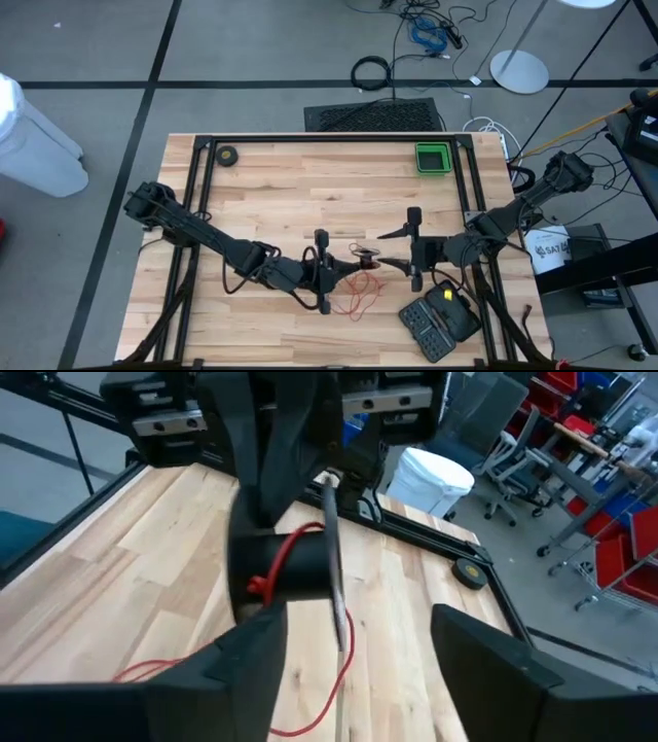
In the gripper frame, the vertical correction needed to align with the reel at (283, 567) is 12 mm up.
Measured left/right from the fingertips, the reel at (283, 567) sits 27 mm to the left.
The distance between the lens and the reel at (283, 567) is 116 mm.
